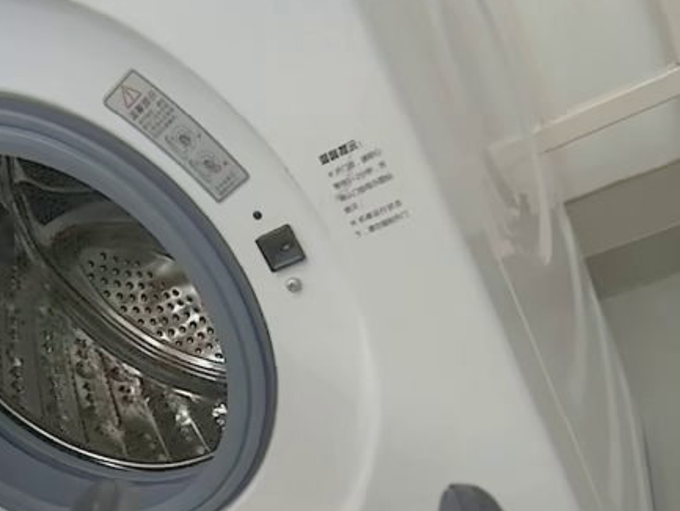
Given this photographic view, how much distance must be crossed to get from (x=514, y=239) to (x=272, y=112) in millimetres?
186

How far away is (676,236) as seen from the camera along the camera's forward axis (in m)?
1.088

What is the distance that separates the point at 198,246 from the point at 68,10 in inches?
5.24

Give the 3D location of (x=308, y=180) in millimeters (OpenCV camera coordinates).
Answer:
(-16, -36, 392)

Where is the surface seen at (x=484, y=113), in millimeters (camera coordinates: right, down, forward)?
(91, -89, 539)

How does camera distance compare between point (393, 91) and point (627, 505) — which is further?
point (627, 505)

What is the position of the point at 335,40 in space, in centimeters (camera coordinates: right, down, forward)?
(-0.3, -9.2, 36.2)

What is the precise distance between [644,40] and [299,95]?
0.880m

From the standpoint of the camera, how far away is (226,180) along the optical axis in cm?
41.8

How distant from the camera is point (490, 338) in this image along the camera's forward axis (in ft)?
1.343

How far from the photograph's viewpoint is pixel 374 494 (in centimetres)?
47.1

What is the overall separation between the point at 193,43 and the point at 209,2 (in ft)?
0.065

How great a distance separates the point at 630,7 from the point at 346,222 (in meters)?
0.859

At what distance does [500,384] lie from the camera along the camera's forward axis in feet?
1.376

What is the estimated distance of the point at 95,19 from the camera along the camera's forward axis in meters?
0.391

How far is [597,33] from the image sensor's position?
1135 millimetres

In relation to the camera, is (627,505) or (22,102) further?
(627,505)

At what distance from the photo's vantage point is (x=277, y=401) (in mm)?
482

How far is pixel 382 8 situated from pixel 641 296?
2.733 ft

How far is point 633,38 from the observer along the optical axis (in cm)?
112.8
